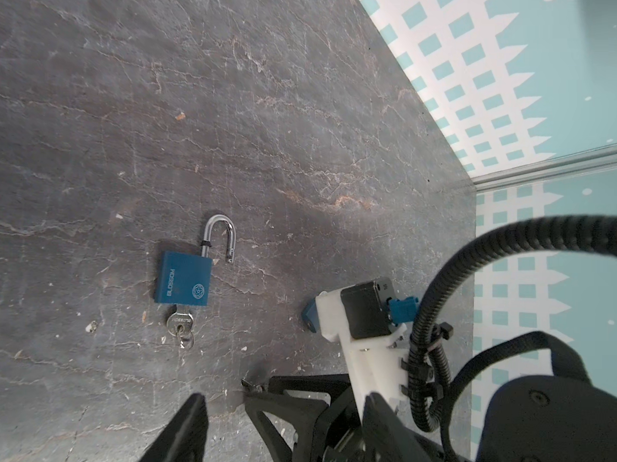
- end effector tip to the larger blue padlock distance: 136 mm.
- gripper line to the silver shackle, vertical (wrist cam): 1 mm up.
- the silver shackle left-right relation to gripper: Left.
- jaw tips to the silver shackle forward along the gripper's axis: 161 mm.
